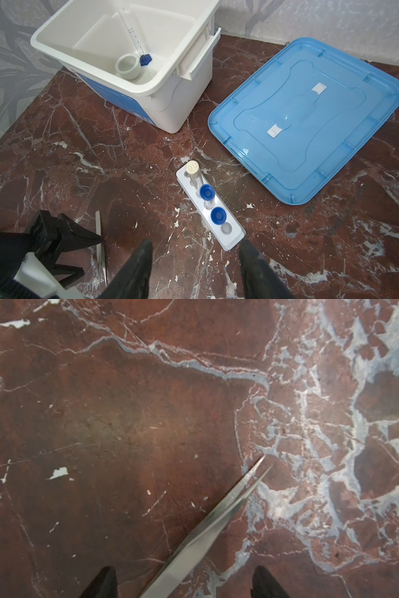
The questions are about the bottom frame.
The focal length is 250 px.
By how much, and which way, is the tweezers located at (200, 537) off to the side of the gripper?
Answer: Right: 0.9 cm.
Tell me the distance from the viewpoint to the tweezers located at (200, 537).
(1) 4.9 cm
(2) 12.6 cm
(3) 3.0 cm
(4) 7.8 cm
Answer: (2)
